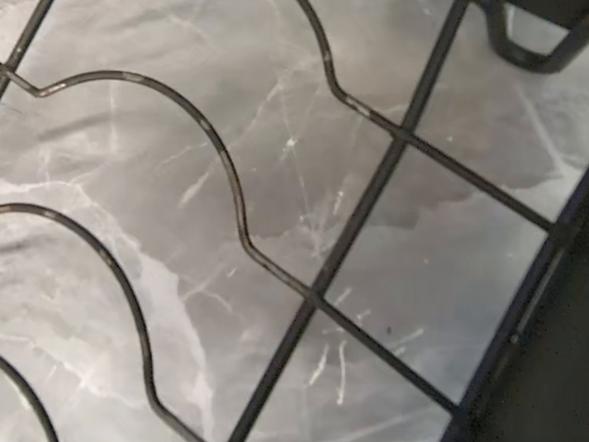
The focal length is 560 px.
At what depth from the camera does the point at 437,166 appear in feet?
0.446

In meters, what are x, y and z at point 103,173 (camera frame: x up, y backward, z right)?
(0.013, -0.149, -0.053)

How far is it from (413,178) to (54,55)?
0.104 m

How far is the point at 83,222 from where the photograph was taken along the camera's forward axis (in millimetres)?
150

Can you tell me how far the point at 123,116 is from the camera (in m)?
0.147

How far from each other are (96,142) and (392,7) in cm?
8.6

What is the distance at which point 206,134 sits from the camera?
5.68 inches

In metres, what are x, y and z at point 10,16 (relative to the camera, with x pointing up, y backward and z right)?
(0.057, -0.150, -0.085)

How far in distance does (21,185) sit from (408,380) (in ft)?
0.366

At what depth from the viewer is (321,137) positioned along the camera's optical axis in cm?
14.0

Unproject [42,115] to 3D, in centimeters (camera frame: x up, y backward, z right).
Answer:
(2.9, -15.0, -7.3)

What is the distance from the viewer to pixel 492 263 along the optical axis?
13.5 cm

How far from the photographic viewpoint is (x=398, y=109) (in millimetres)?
137

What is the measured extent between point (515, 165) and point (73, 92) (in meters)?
0.115

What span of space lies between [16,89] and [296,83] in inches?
3.25

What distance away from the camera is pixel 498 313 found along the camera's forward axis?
0.443ft

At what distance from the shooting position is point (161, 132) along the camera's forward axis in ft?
0.480
